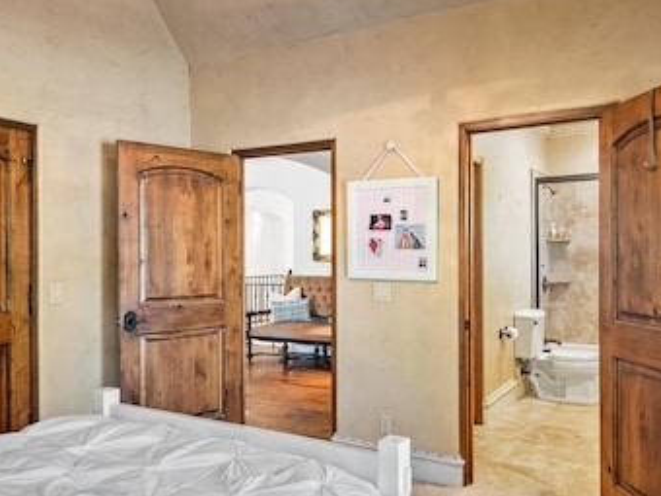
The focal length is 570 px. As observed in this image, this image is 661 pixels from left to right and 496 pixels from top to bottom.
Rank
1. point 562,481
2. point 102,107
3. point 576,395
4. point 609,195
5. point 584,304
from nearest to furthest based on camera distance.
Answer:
point 609,195, point 562,481, point 102,107, point 576,395, point 584,304

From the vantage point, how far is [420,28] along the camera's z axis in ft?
10.7

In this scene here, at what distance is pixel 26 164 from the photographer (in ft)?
11.0

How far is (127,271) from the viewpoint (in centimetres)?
356

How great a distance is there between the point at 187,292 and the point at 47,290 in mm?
794

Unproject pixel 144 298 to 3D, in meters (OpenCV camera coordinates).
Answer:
(-1.12, 0.31, 3.61)

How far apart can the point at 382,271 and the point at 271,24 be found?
1.75 m

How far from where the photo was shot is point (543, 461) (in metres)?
3.38

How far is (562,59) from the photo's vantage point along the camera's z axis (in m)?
2.80

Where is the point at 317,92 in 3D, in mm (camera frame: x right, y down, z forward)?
(-62, -998, 3669)

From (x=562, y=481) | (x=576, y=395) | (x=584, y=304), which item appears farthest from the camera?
(x=584, y=304)

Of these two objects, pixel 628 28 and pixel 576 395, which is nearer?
pixel 628 28

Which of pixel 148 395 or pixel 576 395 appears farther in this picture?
pixel 576 395

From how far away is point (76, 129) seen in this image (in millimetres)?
3578

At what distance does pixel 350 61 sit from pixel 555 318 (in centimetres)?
373

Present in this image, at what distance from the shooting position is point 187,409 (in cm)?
378

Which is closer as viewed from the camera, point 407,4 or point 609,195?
point 609,195

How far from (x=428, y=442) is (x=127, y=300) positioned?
1979 millimetres

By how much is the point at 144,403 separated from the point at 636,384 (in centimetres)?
278

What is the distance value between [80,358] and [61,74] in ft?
5.53

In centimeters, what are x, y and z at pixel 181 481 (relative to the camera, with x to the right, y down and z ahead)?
(-40, 64, 159)

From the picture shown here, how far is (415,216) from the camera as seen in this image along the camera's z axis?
326 cm

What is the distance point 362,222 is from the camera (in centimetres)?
348
